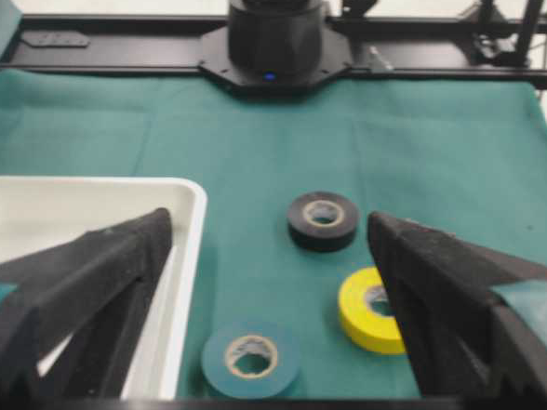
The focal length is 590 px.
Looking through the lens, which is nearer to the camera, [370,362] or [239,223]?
[370,362]

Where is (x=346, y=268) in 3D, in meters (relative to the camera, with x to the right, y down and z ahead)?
(0.065, 0.056, 0.525)

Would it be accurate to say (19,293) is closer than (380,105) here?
Yes

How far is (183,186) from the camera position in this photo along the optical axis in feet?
1.790

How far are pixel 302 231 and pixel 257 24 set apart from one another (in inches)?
12.23

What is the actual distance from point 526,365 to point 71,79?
30.32 inches

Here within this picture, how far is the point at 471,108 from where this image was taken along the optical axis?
738 millimetres

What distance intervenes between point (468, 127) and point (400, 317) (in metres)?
0.609

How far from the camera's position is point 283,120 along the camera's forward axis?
710mm

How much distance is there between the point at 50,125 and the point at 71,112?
3.6 cm

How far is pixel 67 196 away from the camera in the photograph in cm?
55.2

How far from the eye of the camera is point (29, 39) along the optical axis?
2.903ft

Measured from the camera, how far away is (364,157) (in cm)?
65.6

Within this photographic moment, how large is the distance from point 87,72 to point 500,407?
0.780 meters

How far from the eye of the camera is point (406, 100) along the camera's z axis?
74.8 centimetres

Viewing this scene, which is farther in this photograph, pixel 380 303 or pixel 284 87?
pixel 284 87

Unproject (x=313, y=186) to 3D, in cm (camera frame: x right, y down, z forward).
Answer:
(4.2, -1.9, 61.4)

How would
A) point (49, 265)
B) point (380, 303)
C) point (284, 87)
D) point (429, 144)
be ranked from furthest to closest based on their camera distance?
point (284, 87), point (429, 144), point (380, 303), point (49, 265)

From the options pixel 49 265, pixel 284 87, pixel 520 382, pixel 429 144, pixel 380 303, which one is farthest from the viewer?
pixel 284 87

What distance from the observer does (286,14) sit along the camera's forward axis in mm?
713

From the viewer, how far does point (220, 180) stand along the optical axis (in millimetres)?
619

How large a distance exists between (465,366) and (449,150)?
0.572m

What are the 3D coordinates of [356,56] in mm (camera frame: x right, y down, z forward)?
(119, -213, 844)
